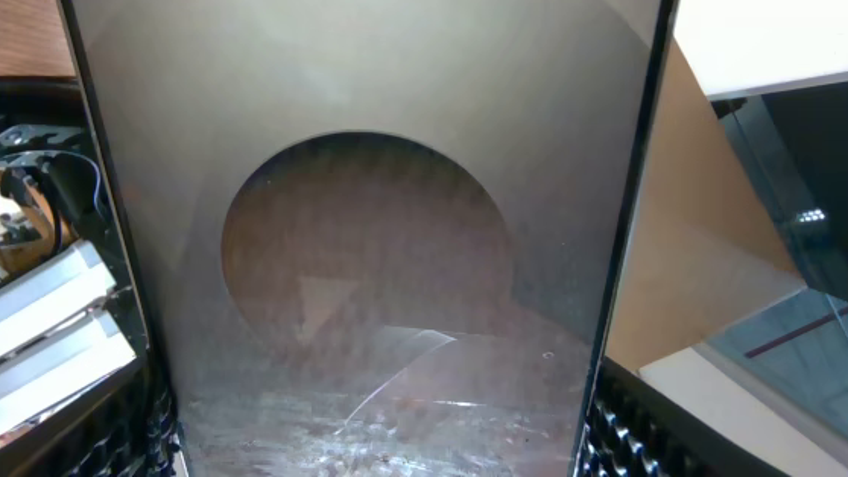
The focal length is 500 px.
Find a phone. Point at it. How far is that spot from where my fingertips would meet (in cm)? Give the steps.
Where the fingertips would meet: at (383, 379), depth ≈ 9.5 cm
Phone: at (373, 90), depth ≈ 6.8 cm
Ahead = object depth - fingertip depth = 6.8 - 9.5 = -2.7 cm
Right of the fingertips ≈ -0.1 cm
Down from the fingertips ≈ -4.9 cm
Distance = √(ahead² + right² + down²) = √((-2.7)² + (-0.1)² + (-4.9)²) = 5.6 cm
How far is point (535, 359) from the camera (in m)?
0.08
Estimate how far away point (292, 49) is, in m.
0.07
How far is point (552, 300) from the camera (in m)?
0.08
